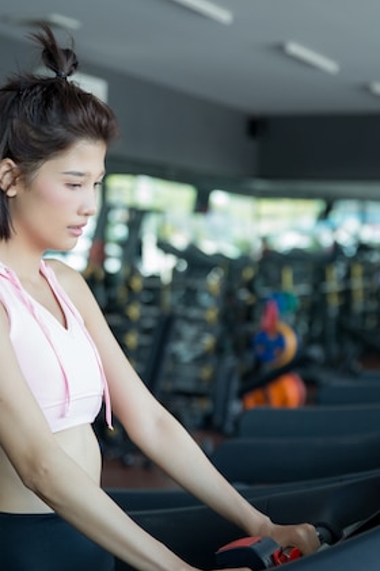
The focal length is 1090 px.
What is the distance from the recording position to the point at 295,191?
1274 cm

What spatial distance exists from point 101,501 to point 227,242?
10537 mm

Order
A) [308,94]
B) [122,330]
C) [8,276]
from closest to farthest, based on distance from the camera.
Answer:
[8,276]
[122,330]
[308,94]

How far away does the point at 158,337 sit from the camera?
20.7 ft

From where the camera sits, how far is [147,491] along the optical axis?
2.15 meters

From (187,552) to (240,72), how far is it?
736cm

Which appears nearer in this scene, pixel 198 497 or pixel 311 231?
pixel 198 497

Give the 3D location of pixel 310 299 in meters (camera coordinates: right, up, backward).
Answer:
(1.21, -0.14, -11.03)

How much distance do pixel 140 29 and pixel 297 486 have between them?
5.63 metres

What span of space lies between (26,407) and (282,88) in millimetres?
8585

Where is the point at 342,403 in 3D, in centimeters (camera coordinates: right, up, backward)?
(51, -39, -363)

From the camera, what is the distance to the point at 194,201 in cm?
1078

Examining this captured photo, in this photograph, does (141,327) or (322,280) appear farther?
(322,280)

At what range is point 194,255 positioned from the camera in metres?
7.72

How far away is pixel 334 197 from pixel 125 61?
5.55 metres

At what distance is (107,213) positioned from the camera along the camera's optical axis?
343 inches

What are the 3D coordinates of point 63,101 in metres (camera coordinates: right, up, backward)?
(-0.17, 0.25, -1.48)

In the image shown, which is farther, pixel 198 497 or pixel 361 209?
pixel 361 209

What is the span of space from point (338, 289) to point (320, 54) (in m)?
3.86

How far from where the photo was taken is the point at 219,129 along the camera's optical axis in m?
10.8

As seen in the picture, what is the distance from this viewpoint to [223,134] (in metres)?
10.8

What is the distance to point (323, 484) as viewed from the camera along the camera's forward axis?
1.89 meters

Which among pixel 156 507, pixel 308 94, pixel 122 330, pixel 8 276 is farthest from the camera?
pixel 308 94
